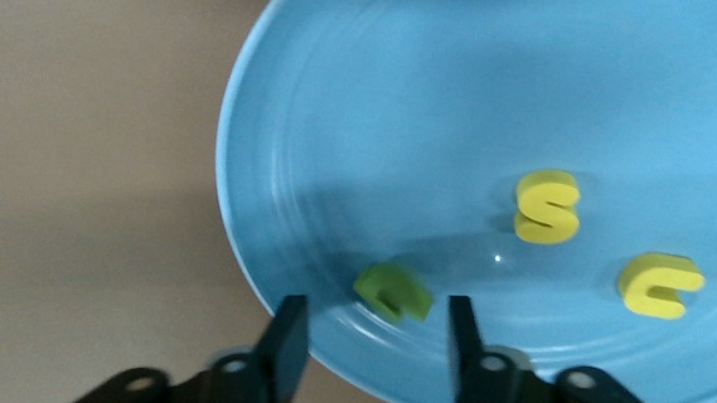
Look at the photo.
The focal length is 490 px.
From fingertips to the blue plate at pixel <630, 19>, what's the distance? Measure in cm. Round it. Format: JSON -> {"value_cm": 12}
